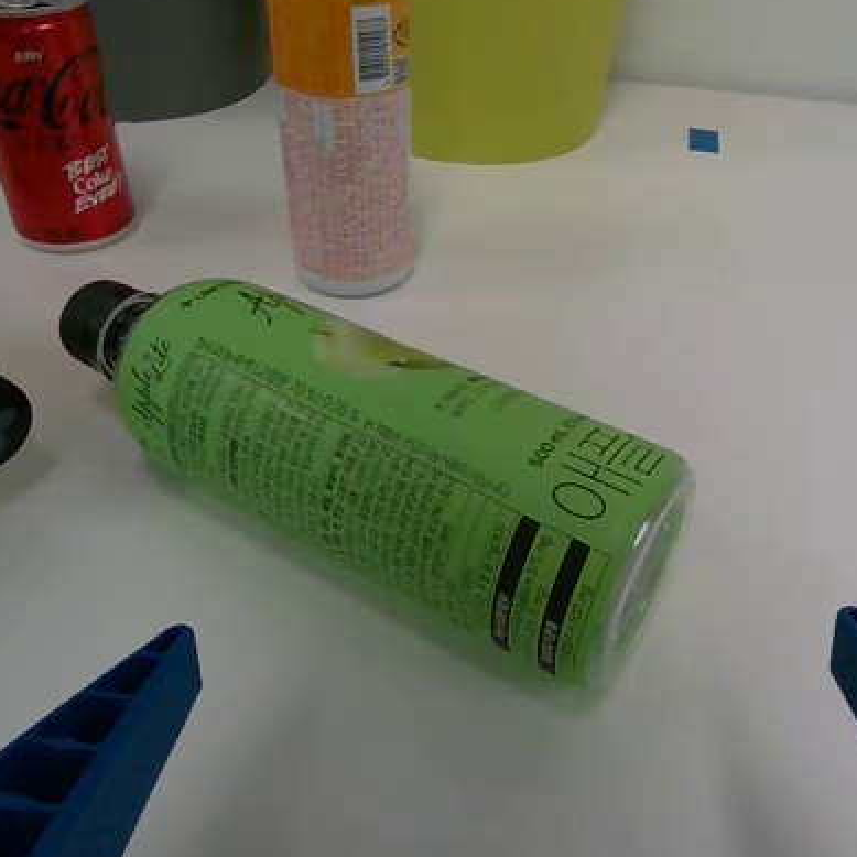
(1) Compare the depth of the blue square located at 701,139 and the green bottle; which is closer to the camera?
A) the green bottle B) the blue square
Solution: A)
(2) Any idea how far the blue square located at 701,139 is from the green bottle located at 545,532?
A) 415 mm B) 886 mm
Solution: A)
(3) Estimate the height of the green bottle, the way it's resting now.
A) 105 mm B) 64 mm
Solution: B)
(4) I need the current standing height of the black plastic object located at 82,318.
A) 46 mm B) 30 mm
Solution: A)
